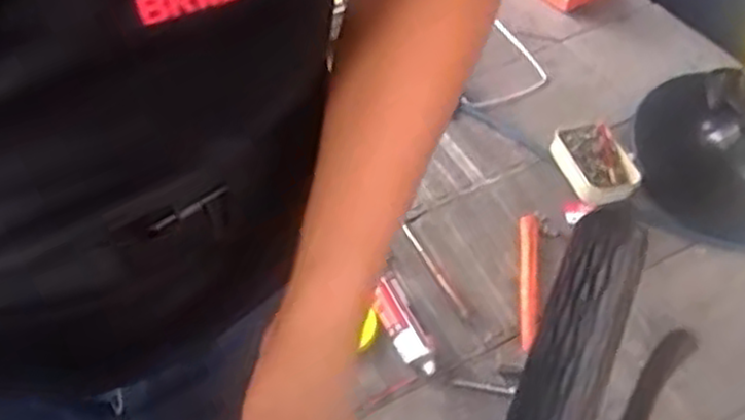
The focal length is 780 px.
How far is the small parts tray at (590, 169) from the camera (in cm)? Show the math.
Edges: (570, 127), (619, 200)
Real size: about 17.6 cm
Size in the image = sqrt((619 - 570)^2 + (200 - 127)^2) = 88 px
Depth = focal length * real size / size in the image = 780 * 17.6 / 88 = 156.0 cm
